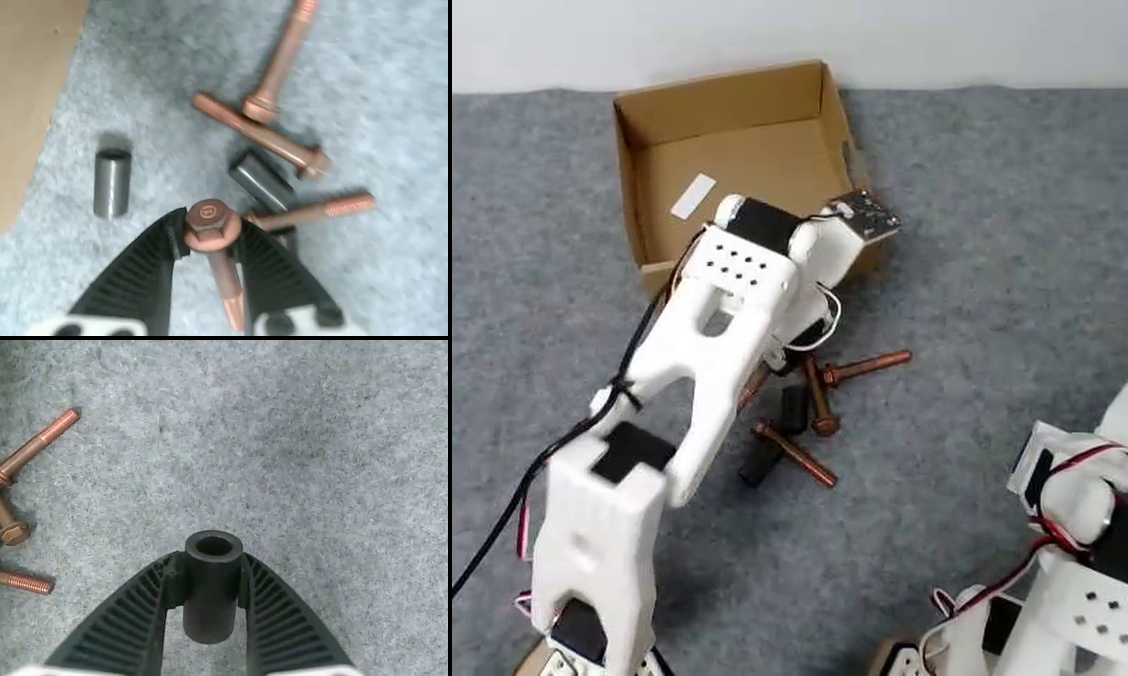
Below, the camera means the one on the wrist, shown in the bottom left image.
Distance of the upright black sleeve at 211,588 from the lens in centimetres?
11.8 centimetres
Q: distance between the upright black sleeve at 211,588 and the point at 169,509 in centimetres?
14.3 centimetres
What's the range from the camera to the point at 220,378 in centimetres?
25.7 centimetres
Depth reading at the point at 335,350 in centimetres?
25.4 centimetres
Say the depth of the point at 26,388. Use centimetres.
26.4 centimetres
